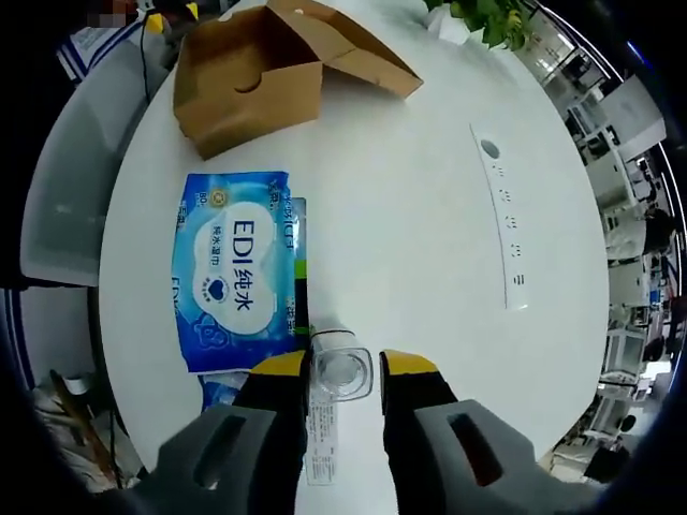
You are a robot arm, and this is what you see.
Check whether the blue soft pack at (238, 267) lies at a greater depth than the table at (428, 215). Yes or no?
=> No
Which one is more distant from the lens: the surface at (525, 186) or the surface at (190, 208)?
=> The surface at (525, 186)
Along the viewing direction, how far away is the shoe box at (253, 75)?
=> Roughly 0.146 m
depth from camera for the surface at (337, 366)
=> Roughly 0.093 m
